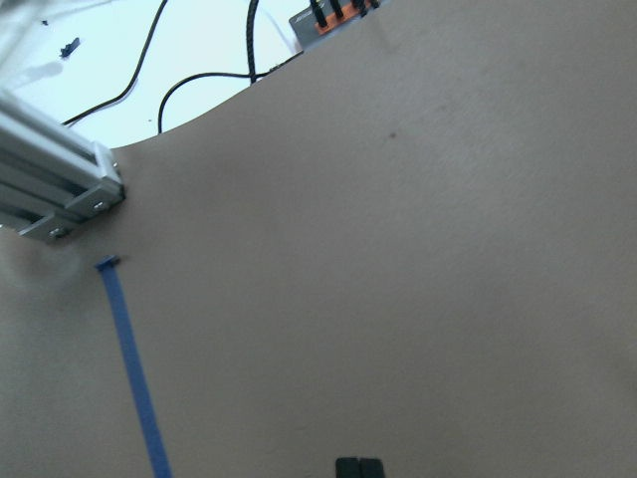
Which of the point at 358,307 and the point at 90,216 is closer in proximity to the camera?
the point at 358,307

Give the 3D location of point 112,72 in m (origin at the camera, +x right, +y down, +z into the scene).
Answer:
(-0.212, -0.169, 0.471)

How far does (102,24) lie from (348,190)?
40.2cm

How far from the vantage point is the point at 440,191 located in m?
0.239

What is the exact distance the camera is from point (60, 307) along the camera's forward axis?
0.285 meters

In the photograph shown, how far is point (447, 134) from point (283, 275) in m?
0.116

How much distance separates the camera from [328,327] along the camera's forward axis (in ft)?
0.776

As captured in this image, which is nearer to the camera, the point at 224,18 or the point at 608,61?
the point at 608,61

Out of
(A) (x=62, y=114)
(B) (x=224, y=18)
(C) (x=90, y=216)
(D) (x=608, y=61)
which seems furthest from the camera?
(A) (x=62, y=114)

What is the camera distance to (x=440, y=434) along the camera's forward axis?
0.209 metres

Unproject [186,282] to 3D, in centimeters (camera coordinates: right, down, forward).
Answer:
(-7.7, 2.6, 26.5)

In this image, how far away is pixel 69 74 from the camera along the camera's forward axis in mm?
488

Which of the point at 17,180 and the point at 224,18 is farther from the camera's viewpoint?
the point at 224,18

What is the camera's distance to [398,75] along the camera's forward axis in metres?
0.263

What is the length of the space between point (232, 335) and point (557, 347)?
6.31 inches

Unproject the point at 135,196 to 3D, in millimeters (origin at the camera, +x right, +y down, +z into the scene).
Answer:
(-115, -26, 288)

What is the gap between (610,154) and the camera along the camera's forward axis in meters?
0.221

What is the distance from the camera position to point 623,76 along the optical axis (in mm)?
229

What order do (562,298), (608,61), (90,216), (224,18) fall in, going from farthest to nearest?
(224,18) → (90,216) → (608,61) → (562,298)

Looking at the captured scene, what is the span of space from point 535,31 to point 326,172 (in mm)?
135

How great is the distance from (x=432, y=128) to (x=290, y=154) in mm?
81

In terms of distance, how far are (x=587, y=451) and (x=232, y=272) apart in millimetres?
189

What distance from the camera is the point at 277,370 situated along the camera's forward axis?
238 millimetres
